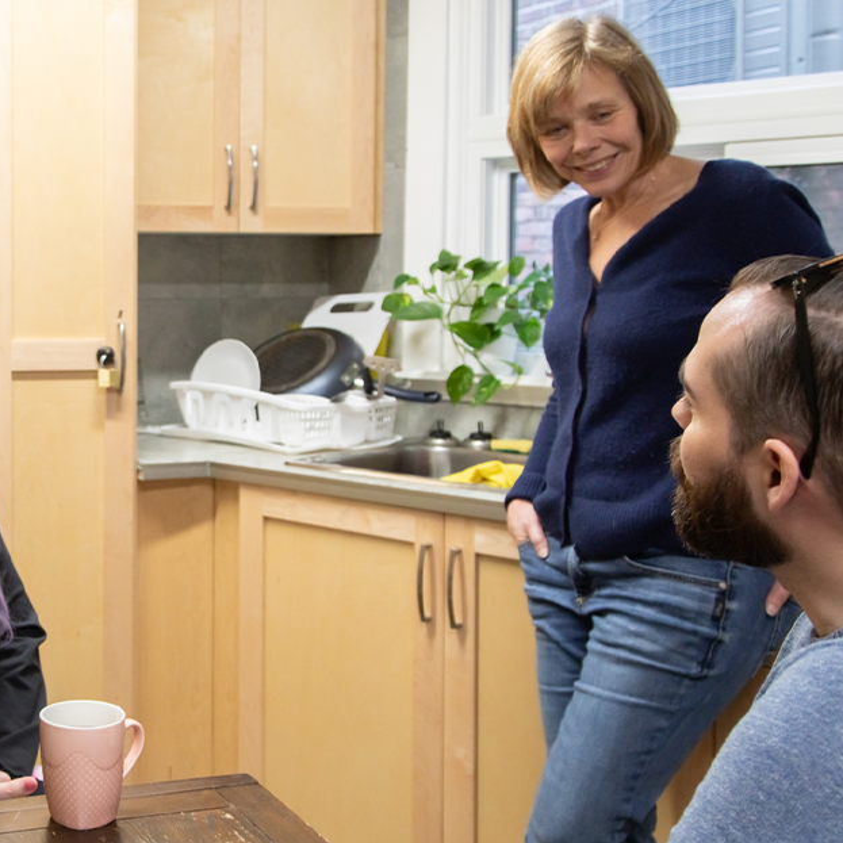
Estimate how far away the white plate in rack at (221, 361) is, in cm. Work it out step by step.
Edge pixels: (190, 376), (260, 376)
Real size ~ 15.9 cm
Size in pixels = 260 - 190 = 70 px
Focal length ~ 1470 px
Distance from the camera = focal length * real size / size in pixels = 1470 * 15.9 / 70 = 333.9 cm
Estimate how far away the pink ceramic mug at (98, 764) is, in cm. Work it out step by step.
Edge pixels: (92, 700), (92, 828)
Real size ~ 10.5 cm
Size in pixels = 828 - 700 = 128 px
Distance from the camera = focal length * real size / size in pixels = 1470 * 10.5 / 128 = 120.6 cm
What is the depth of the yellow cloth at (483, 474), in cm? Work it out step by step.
Edge pixels: (443, 477), (512, 485)
Real size ~ 12.7 cm
Size in pixels = sqrt((512 - 443)**2 + (485 - 477)**2) = 69 px
Distance from the camera = focal length * real size / size in pixels = 1470 * 12.7 / 69 = 270.6 cm
